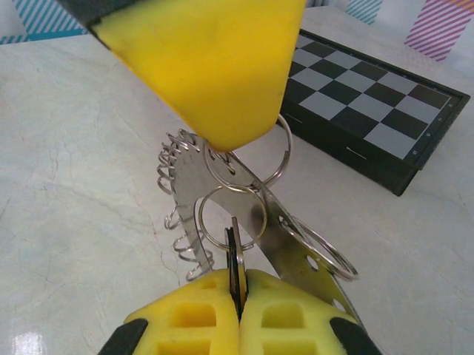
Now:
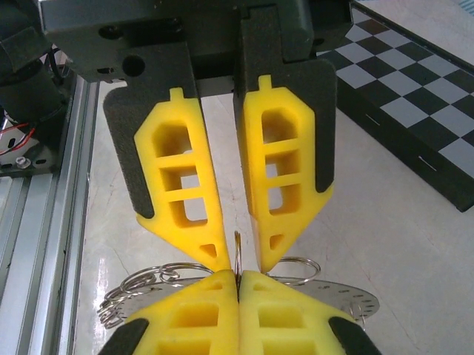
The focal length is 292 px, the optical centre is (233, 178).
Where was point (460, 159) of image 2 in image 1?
[385, 143]
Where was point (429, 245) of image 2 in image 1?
[378, 238]
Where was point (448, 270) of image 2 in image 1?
[402, 260]
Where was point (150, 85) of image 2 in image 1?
moved
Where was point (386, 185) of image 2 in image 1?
[322, 183]
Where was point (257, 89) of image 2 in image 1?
moved
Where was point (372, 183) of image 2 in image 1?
[307, 184]
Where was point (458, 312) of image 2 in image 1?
[424, 305]
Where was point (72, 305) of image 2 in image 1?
out of view
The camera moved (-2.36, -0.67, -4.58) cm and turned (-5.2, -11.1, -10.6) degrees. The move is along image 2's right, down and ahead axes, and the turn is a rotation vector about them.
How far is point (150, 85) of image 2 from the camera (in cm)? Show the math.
Same point in image 1: it moved, so can't triangulate
Estimated depth ≈ 8.3 cm
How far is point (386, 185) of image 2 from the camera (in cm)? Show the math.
Same point in image 1: (322, 183)
Lens distortion: small
Without the rotation = (322, 183) rotated by (5.2, 11.1, 10.6) degrees = (388, 179)
Parallax in y = 179 − 185 = -6 px, too small to triangulate
Estimated depth ≈ 32.3 cm
